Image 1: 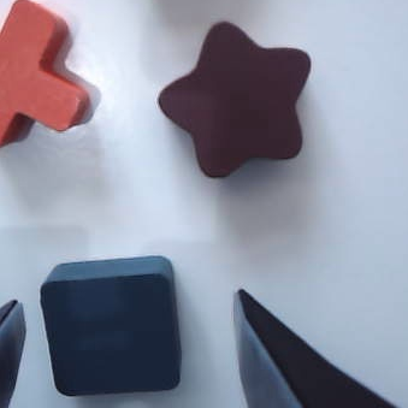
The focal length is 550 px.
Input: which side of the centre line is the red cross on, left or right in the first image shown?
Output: left
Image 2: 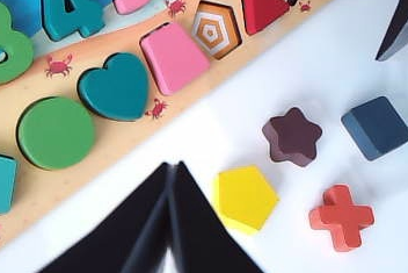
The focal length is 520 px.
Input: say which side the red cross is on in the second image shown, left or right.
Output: right
